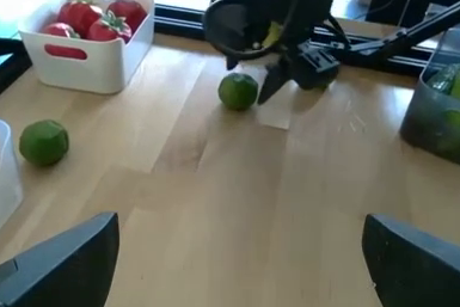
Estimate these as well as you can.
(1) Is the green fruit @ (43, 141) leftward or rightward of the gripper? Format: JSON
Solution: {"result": "left"}
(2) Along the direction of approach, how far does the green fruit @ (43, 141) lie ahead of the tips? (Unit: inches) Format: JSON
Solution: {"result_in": 11.9}
